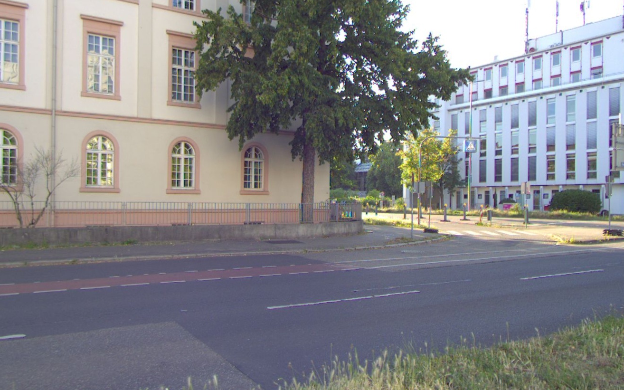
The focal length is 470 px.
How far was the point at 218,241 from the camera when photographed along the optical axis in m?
16.0

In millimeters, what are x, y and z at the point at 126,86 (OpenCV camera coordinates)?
(-7949, -4461, 19545)

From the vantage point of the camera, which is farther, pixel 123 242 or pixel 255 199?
pixel 255 199

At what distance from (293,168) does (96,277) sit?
51.2 ft

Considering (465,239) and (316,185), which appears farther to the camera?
(316,185)

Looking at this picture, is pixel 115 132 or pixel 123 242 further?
pixel 115 132

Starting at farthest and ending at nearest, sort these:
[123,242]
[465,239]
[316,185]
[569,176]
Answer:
[569,176] → [316,185] → [465,239] → [123,242]

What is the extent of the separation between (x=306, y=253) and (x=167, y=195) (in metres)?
9.05

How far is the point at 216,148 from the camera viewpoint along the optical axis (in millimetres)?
21645

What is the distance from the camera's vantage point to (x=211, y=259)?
12475 millimetres

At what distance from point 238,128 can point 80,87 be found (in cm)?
658

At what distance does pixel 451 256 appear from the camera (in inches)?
517

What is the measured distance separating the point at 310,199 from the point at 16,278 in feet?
54.5

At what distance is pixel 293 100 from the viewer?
20.6 m

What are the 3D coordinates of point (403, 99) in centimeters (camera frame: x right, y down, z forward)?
(370, -377, 1940)

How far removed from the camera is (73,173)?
18.3 metres

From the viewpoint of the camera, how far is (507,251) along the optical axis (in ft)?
48.8

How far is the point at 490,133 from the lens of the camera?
70.0m

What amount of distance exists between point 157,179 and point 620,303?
17.4 m

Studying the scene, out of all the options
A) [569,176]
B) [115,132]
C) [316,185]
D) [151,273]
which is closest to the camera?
[151,273]

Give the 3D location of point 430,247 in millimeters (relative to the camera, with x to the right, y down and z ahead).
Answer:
(4047, 1739, 16286)

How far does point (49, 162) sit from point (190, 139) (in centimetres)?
586

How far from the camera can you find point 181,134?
2072 cm
